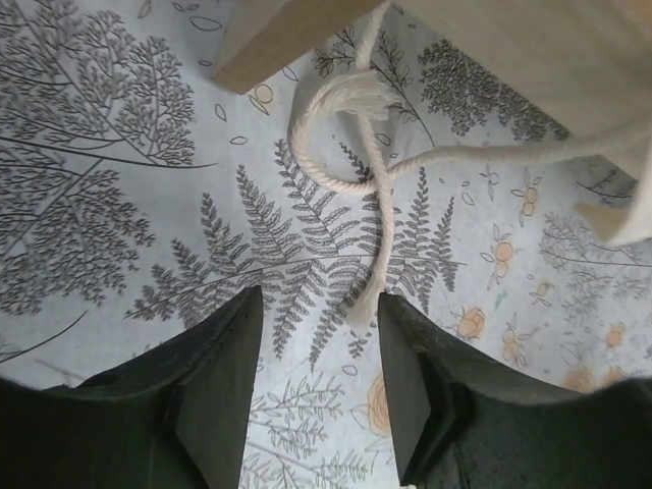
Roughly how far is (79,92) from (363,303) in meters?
0.141

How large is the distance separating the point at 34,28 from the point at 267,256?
110 mm

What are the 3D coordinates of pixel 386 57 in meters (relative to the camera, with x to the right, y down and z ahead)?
(0.027, -0.084, 0.197)

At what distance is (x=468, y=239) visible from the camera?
0.231 metres

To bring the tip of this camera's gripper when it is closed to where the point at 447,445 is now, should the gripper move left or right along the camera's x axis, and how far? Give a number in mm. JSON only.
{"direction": "right", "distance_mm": 21}

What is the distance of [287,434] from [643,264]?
0.277 metres

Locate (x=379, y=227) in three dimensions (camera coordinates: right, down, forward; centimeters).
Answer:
(2.5, -0.8, 20.6)

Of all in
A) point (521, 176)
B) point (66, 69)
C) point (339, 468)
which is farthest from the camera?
point (521, 176)

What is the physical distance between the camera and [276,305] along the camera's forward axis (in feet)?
0.614

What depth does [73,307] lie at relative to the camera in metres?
0.153

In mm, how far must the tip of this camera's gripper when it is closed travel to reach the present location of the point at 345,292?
54

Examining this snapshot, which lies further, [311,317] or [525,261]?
[525,261]

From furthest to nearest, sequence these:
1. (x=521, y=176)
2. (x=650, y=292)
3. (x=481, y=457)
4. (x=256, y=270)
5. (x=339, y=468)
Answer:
(x=650, y=292) > (x=521, y=176) > (x=339, y=468) > (x=256, y=270) > (x=481, y=457)

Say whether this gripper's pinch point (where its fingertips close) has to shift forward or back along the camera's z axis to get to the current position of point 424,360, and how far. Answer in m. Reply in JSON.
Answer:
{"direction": "back", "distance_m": 0.062}

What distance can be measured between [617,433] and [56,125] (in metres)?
0.167

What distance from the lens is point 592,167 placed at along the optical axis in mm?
270

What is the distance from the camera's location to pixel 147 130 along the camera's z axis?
157 mm

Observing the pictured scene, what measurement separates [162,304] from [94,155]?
0.059 meters

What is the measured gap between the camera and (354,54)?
19.0cm

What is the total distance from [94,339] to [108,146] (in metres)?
0.070

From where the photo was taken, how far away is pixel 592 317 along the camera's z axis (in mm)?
288

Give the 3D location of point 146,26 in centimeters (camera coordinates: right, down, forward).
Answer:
(-6.3, -7.6, 15.3)

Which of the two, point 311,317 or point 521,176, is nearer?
point 311,317

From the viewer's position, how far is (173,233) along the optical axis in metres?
0.165

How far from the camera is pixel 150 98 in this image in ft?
0.514

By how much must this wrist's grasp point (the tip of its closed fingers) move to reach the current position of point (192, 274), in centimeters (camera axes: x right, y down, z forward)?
(-5.0, -0.9, 2.1)

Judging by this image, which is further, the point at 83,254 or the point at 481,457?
the point at 83,254
